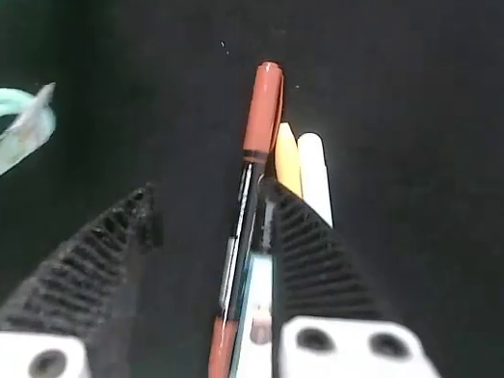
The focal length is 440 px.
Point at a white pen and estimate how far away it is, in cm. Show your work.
Location: (313, 170)
Opposite edges: (301, 181), (328, 178)
Span in the image = sqrt((328 - 301)^2 + (181 - 178)^2) = 27 px
Physical span: about 1.3 cm
Distance from the camera = focal length * physical span / span in the image = 440 * 1.3 / 27 = 21.2 cm
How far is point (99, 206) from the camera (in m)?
0.20
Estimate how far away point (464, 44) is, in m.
0.22
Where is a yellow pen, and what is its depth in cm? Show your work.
Location: (286, 161)
Opposite edges: (275, 161), (299, 159)
Span in the image = sqrt((299 - 275)^2 + (161 - 159)^2) = 24 px
Physical span: about 1.1 cm
Distance from the camera = focal length * physical span / span in the image = 440 * 1.1 / 24 = 20.2 cm
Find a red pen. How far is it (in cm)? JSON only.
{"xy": [262, 121], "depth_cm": 19.8}
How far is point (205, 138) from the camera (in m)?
0.20
